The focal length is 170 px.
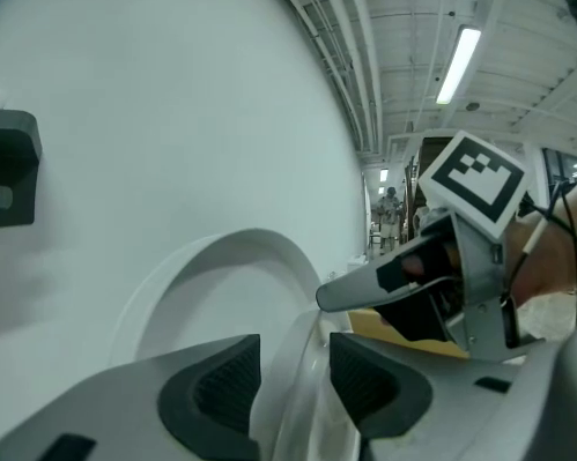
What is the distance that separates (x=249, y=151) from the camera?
0.473 m

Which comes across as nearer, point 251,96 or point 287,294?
point 287,294

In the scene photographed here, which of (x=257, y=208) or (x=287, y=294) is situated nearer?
(x=287, y=294)

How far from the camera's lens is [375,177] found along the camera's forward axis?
4745 millimetres

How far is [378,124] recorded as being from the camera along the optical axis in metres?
2.275

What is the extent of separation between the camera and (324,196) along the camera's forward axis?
110.3 centimetres

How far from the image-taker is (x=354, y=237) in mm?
2370

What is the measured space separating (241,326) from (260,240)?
0.101 metres

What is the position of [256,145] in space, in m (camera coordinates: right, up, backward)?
(-0.098, 0.259, -0.499)

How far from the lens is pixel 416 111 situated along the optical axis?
2152 mm

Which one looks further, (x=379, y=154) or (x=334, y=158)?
(x=379, y=154)

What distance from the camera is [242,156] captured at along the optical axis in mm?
446

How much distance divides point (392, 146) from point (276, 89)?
3.548 meters

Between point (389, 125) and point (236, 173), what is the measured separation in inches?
138.20

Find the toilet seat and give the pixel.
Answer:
(288, 395)

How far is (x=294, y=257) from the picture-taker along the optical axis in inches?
10.67

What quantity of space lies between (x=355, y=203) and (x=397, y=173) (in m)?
2.968

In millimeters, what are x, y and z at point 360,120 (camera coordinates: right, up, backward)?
(1082, 1716, -2359)
